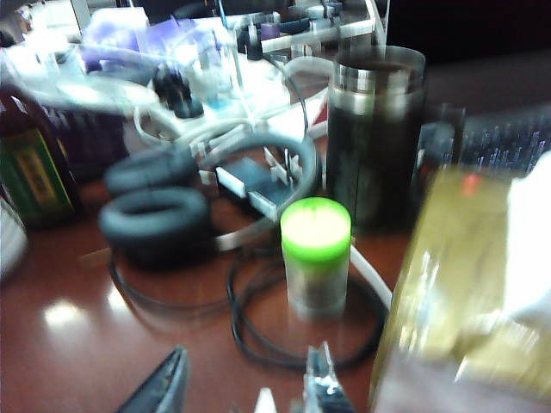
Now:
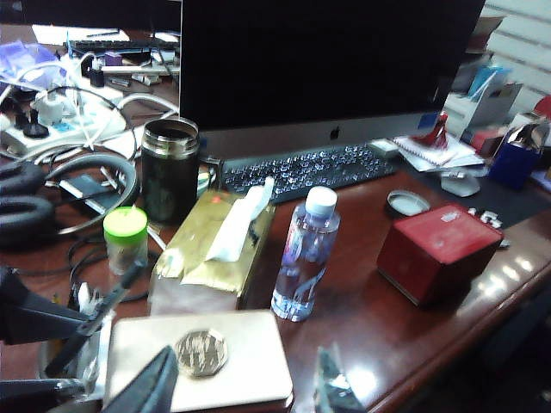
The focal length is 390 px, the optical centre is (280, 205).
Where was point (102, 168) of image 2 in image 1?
[266, 148]
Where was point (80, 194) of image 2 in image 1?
[241, 186]
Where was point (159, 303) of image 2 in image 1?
[398, 399]
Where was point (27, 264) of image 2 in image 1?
[173, 293]
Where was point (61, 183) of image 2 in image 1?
[218, 173]
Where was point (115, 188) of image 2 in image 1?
[286, 176]
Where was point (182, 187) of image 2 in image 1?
[395, 162]
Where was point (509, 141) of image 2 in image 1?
out of view
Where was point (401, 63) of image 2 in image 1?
out of view
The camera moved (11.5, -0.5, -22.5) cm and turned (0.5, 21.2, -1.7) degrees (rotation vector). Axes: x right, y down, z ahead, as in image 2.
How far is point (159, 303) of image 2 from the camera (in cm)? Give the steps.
Same point in image 1: (398, 399)
Lens distortion: small
Without the rotation = (398, 399) rotated by (-0.5, -21.2, 1.7) degrees = (245, 397)
Parallax in y = 397 − 303 = 94 px
Pixels from centre = 397 − 205 = 192 px
Depth = (focal length × move down − pixels from centre × move ahead) / parallax = (390 × (-0.5) − 192 × (-22.5)) / 94 = (-195 − (-4320)) / 94 = 4125 / 94 = 43.9 cm
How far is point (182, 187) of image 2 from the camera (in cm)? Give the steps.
Same point in image 1: (395, 162)
Lens distortion: small
Without the rotation = (395, 162) rotated by (-0.5, -21.2, 1.7) degrees = (249, 168)
Parallax in x = 249 − 182 = 67 px
Pixels from centre = 249 − 280 = -31 px
Depth = (focal length × move right − pixels from centre × move ahead) / parallax = (390 × 11.5 − (-31) × (-22.5)) / 67 = (4485 − 697.5) / 67 = 3787.5 / 67 = 56.5 cm
